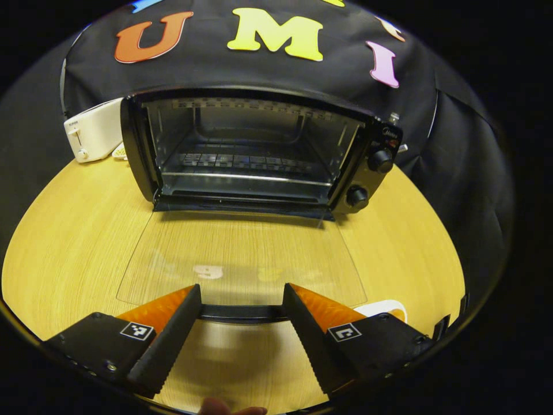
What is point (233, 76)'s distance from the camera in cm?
42.7

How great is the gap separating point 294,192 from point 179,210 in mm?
159

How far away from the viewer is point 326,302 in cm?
11.2

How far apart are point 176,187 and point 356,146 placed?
234mm

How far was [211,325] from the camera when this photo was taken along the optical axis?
0.457ft

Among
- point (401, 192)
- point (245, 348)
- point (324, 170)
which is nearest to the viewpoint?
point (245, 348)

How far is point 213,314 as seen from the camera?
0.134m

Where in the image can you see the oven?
(249, 150)

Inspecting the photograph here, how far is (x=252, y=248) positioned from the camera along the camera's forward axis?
0.720ft

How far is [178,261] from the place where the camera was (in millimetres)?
183

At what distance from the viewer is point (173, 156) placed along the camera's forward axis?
0.738 feet

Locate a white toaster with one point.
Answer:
(92, 130)

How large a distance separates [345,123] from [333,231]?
17.1 cm

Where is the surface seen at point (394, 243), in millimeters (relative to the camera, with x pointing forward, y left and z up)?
(270, -209, -68)

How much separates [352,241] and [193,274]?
22.2 centimetres

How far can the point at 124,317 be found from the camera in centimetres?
6.1

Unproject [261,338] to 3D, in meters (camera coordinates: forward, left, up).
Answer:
(0.140, 0.008, -0.148)

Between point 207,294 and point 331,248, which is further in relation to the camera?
point 331,248

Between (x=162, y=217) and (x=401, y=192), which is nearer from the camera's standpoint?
(x=162, y=217)
